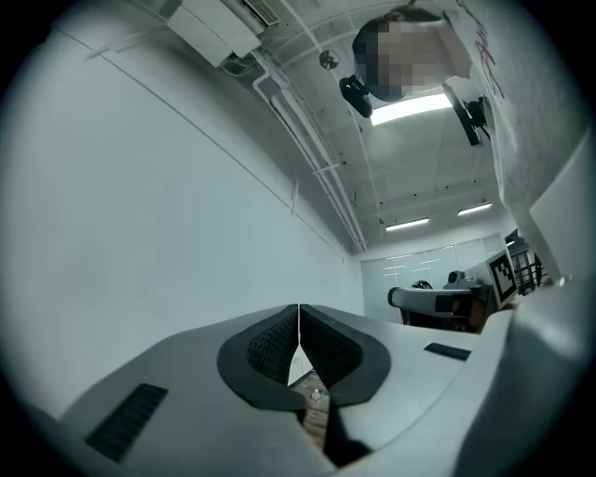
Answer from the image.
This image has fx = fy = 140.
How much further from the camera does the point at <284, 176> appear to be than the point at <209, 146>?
roughly 3 ft
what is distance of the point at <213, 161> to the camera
roughly 3 ft
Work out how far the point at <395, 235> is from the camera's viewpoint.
roughly 13 ft
